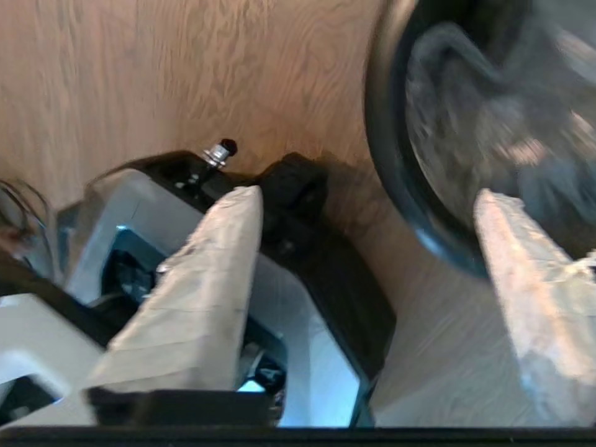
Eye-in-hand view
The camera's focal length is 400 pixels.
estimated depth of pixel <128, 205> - 0.494 m
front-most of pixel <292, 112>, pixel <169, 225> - pixel <169, 225>
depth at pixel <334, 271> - 0.453 m
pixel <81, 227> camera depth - 0.564 m
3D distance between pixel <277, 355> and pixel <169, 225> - 0.198 m
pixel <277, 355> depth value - 0.484 m
